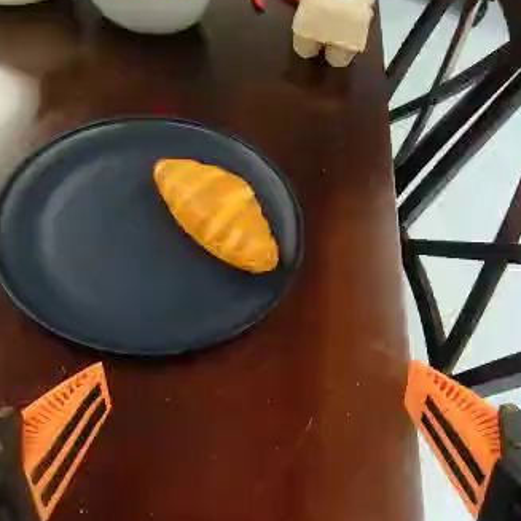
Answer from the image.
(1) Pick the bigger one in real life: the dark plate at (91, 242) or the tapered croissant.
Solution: the dark plate
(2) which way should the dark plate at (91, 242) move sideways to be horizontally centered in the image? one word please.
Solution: right
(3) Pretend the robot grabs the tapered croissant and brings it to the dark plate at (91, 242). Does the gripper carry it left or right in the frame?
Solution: left
